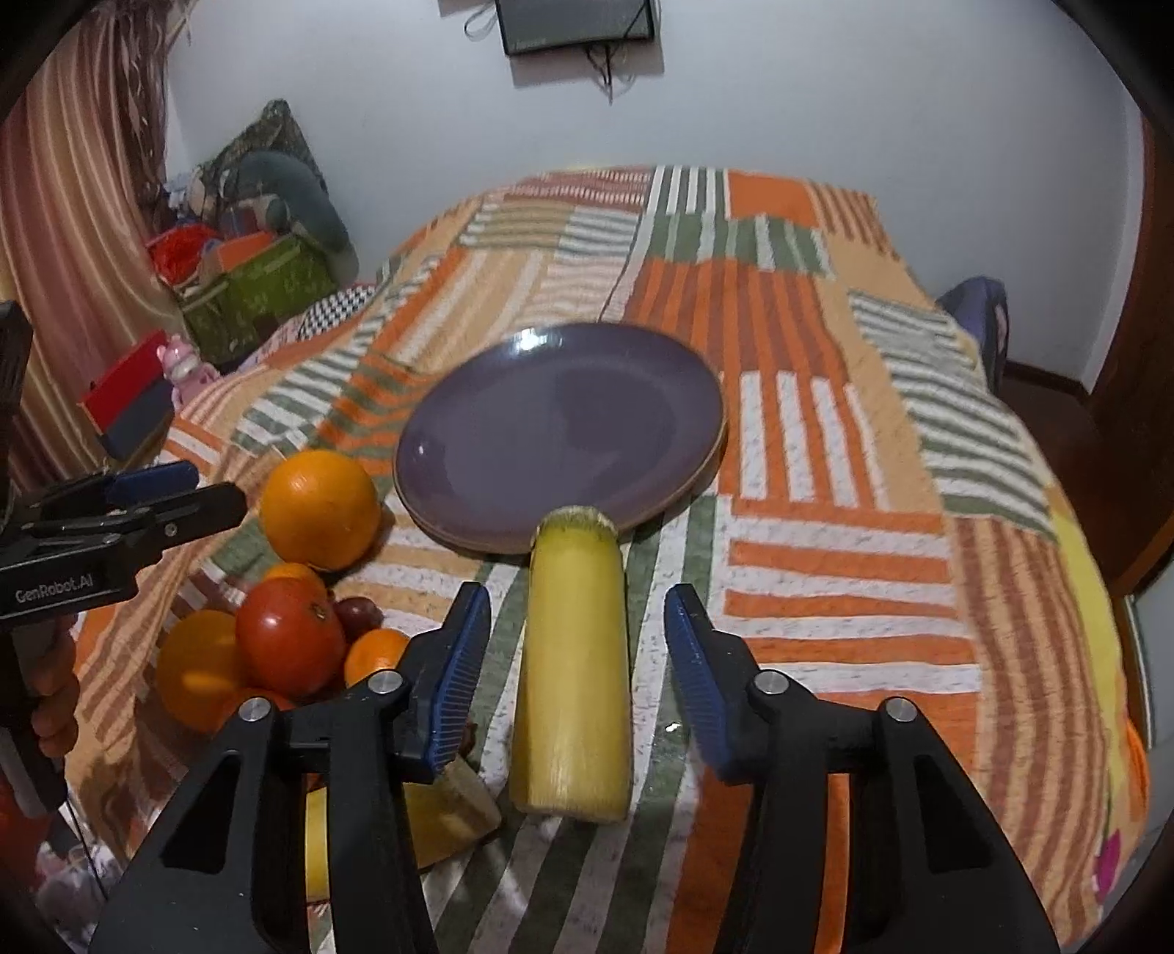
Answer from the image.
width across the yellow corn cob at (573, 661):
3.6 centimeters
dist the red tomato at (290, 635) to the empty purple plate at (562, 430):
17.9 centimeters
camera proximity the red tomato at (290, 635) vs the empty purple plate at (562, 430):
the red tomato
